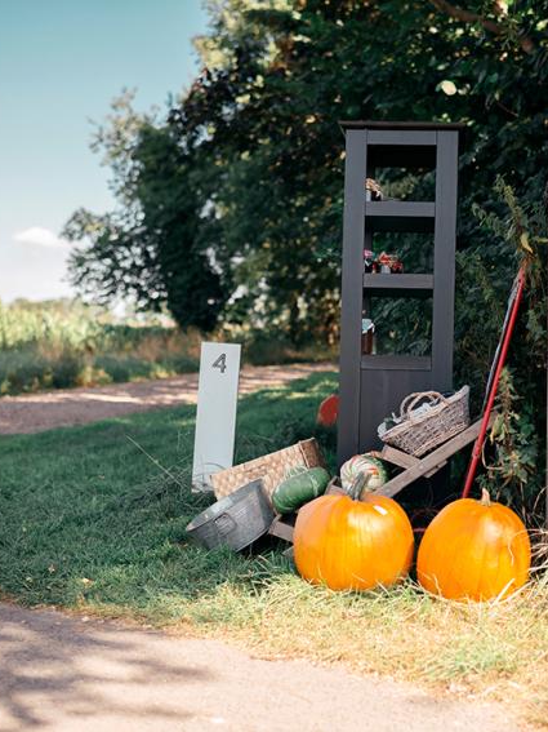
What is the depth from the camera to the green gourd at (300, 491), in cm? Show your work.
Edges: (273, 506), (327, 471)
Physical size across the line of sight ≈ 33.2 cm
Size in the image = √((327 − 273)² + (506 − 471)²) = 64 px
Focal length ≈ 900 px
Distance = focal length × physical size / size in the image = 900 × 33.2 / 64 = 466.9 cm
